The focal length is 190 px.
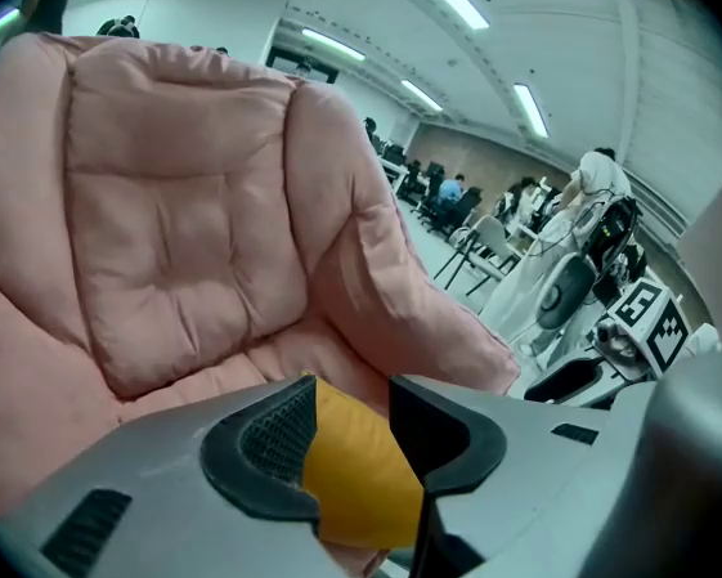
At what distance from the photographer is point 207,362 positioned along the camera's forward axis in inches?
9.46

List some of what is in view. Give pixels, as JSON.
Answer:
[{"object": "cushion", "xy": [353, 475]}, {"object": "armchair", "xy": [167, 213]}]

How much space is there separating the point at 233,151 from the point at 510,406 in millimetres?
403

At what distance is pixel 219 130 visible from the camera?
195 mm

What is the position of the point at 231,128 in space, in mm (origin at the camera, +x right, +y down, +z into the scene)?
(-196, -245, 207)

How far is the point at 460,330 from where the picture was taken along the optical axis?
0.877ft

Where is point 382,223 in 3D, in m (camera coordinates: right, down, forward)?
(0.038, -0.114, 0.325)

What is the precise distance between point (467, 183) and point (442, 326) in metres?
5.320

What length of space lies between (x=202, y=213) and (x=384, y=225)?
291 millimetres

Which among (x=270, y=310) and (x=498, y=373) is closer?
(x=498, y=373)

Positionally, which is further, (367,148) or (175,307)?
(367,148)

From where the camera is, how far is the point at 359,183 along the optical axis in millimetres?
320

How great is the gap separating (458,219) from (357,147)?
12.418 ft

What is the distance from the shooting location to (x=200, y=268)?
23.7cm

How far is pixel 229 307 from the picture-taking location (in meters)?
0.267

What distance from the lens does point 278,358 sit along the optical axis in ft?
1.003

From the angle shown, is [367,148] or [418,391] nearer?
[418,391]

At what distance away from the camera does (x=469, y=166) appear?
4050 mm
